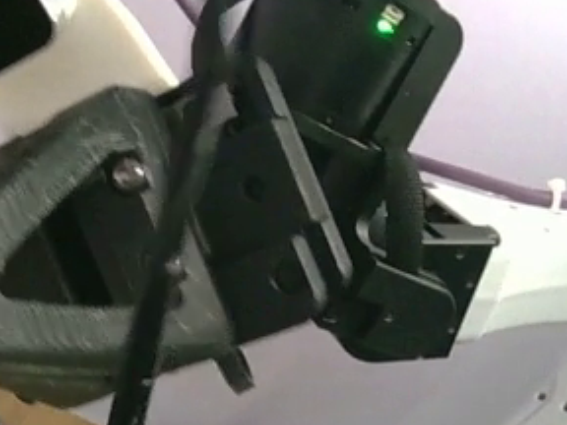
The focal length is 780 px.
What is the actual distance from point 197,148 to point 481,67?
21.54 inches

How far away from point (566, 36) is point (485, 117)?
89mm

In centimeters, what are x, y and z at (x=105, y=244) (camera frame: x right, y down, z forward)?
(-3.9, 0.7, 16.7)

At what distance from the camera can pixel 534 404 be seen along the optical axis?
0.48m

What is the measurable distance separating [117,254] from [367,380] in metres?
0.64

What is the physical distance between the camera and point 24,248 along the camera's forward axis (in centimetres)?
16.6

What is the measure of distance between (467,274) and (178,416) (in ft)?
1.79

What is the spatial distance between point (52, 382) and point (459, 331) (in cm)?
20.6

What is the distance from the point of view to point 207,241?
0.18m

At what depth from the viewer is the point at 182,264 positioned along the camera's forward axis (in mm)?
170

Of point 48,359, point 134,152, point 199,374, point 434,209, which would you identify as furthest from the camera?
point 199,374

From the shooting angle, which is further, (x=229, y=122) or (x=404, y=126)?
(x=404, y=126)

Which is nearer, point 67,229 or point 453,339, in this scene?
point 67,229

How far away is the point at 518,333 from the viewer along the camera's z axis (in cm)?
76.1

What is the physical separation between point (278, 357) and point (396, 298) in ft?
1.65

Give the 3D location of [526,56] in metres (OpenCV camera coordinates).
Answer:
(0.202, -0.130, 0.681)

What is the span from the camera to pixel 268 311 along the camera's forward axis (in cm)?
17.8

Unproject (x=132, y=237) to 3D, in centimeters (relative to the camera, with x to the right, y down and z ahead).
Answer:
(-3.3, 0.5, 16.7)

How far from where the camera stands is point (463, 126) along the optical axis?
27.53 inches

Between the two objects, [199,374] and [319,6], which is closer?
[319,6]

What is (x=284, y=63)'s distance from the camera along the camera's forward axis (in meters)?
0.26

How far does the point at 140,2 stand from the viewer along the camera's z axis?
2.230 feet

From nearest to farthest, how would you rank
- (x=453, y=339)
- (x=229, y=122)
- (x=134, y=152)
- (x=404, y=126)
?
(x=134, y=152) < (x=229, y=122) < (x=404, y=126) < (x=453, y=339)
